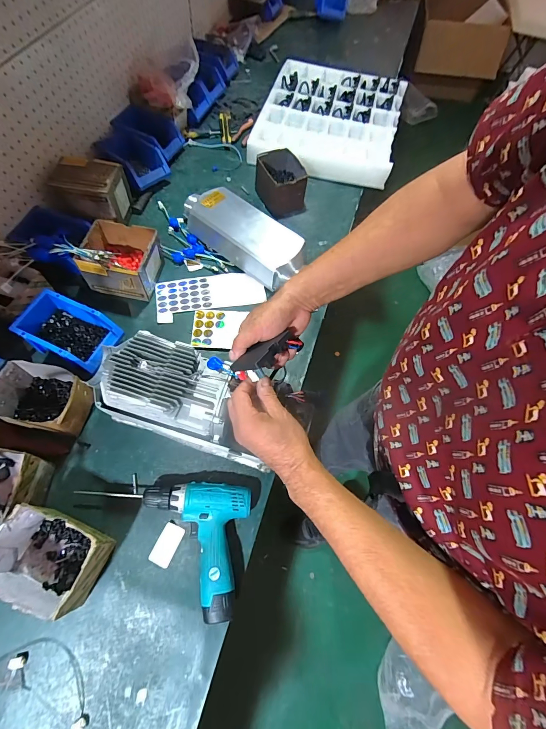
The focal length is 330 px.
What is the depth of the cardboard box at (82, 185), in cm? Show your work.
Edge pixels: (45, 189), (129, 189)
Physical size ≈ 21.4 cm
Size in the image = 129 - 45 = 84 px
Distance from the camera = focal length · physical size / size in the image = 330 · 21.4 / 84 = 84.1 cm
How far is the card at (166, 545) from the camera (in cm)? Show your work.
Edge pixels: (177, 524), (156, 565)
Physical size ≈ 8.0 cm
Size in the image = √((177 - 156)² + (565 - 524)²) = 46 px
Distance from the camera = focal length · physical size / size in the image = 330 · 8.0 / 46 = 57.4 cm
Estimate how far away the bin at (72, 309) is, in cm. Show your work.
Edge pixels: (20, 313), (101, 364)
Physical size ≈ 20.0 cm
Size in the image = √((101 - 20)² + (364 - 313)²) = 96 px
Distance from the camera = focal length · physical size / size in the image = 330 · 20.0 / 96 = 68.8 cm
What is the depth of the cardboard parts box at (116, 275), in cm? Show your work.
Edge pixels: (73, 258), (159, 273)
Physical size ≈ 20.3 cm
Size in the image = √((159 - 73)² + (273 - 258)²) = 87 px
Distance from the camera = focal length · physical size / size in the image = 330 · 20.3 / 87 = 77.0 cm
